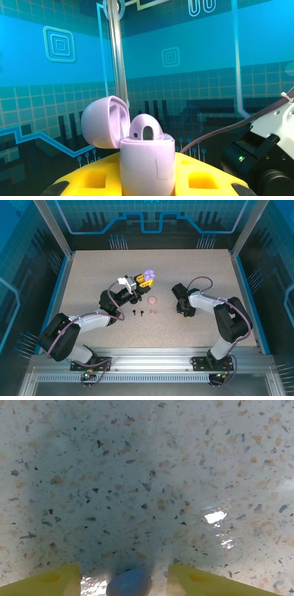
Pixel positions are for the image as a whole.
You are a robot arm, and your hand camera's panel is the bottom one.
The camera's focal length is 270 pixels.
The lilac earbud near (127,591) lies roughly 0.5 centimetres from the fingertips.
